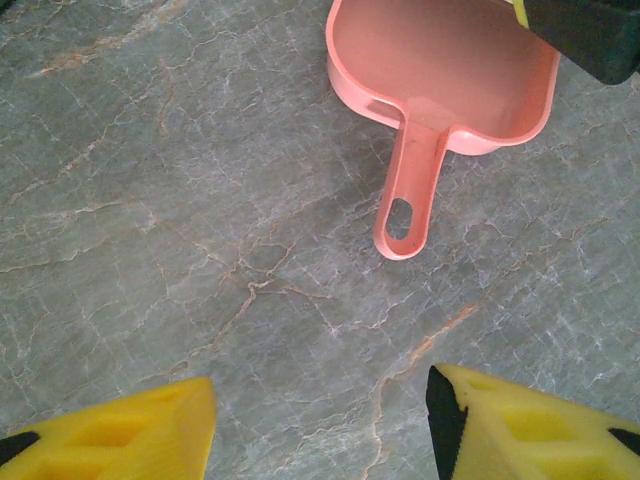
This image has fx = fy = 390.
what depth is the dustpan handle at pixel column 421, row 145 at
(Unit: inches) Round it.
Approximately 8 inches
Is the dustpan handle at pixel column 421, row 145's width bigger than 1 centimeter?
Yes
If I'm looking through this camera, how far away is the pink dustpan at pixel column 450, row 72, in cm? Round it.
Approximately 25 centimeters
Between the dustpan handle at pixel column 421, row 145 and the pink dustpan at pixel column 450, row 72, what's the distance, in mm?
Approximately 69 millimeters
